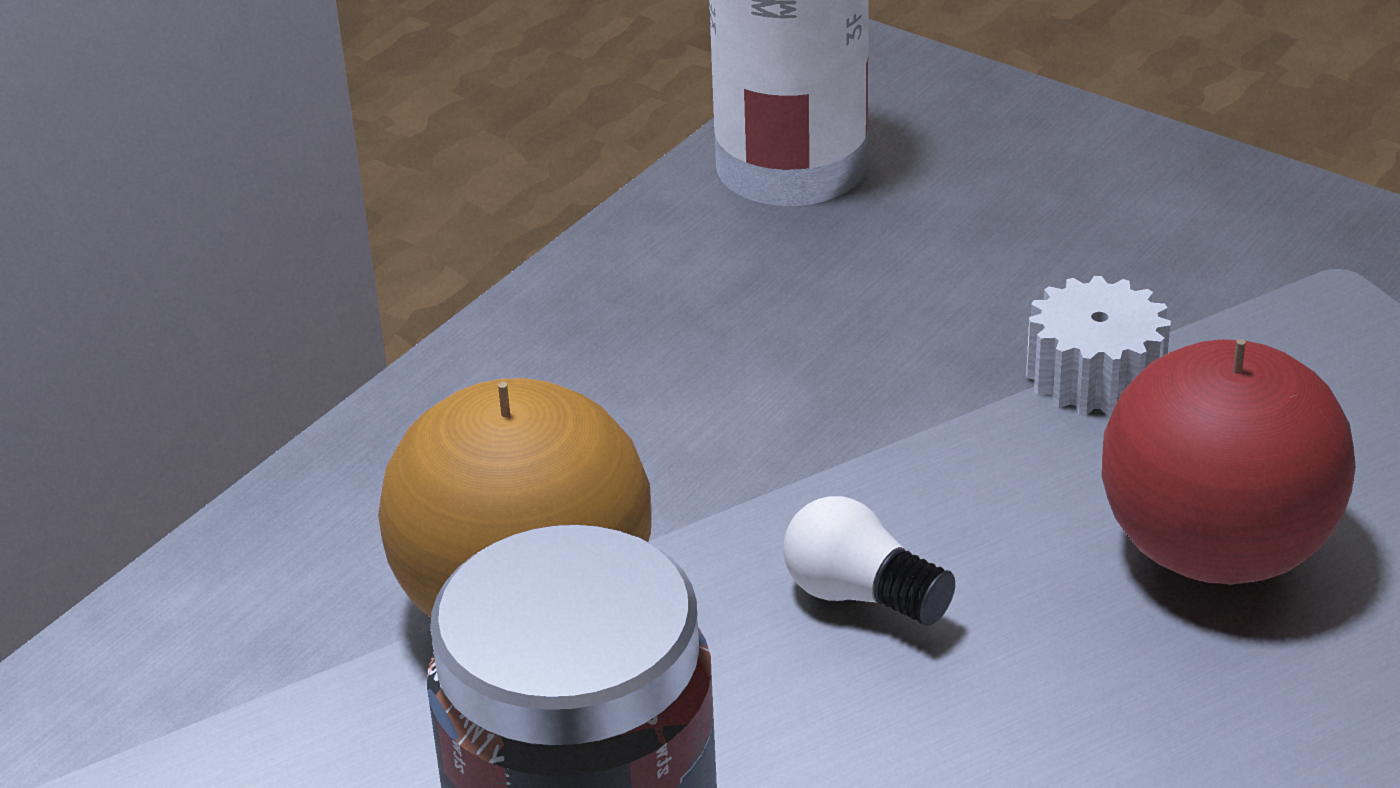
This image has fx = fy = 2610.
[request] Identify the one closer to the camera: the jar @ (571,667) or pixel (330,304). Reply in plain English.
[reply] It looks like the jar @ (571,667) is nearer.
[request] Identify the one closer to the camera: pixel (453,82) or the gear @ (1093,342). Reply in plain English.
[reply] It looks like the gear @ (1093,342) is nearer.
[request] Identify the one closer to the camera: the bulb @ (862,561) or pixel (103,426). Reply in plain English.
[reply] It looks like the bulb @ (862,561) is nearer.
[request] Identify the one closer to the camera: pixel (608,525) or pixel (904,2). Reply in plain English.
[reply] It looks like pixel (608,525) is nearer.
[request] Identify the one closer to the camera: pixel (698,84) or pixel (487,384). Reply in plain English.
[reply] It looks like pixel (487,384) is nearer.
